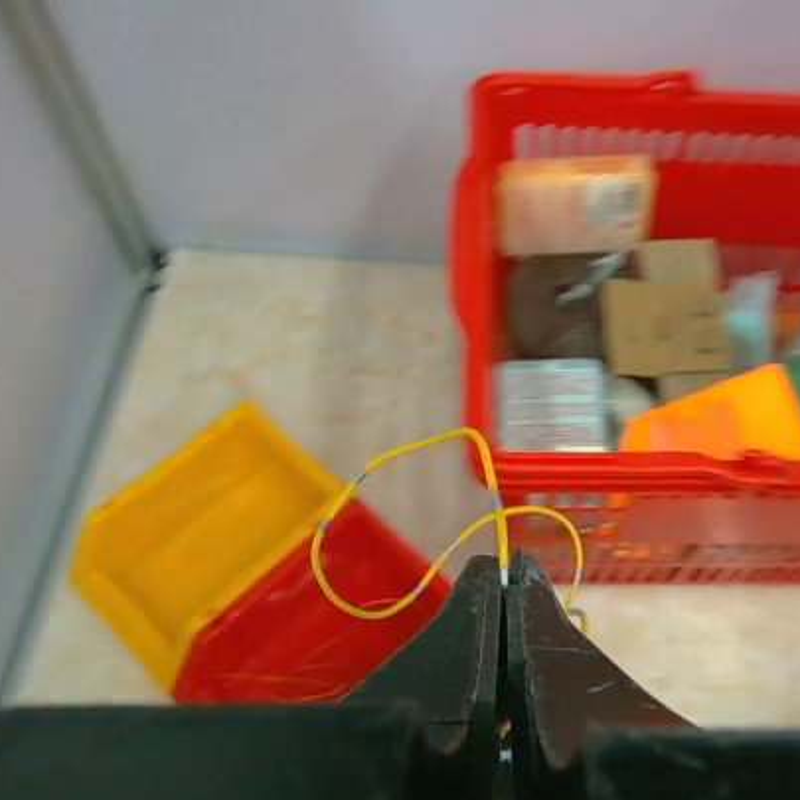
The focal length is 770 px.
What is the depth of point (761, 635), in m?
0.590
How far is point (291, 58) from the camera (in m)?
0.591
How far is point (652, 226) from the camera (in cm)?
61.1
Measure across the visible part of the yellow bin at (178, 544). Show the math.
Actual size ≈ 17.6 cm
Edge pixels: (110, 622), (281, 434)
Apparent size = √((281 − 110)² + (622 − 434)²) = 254 px
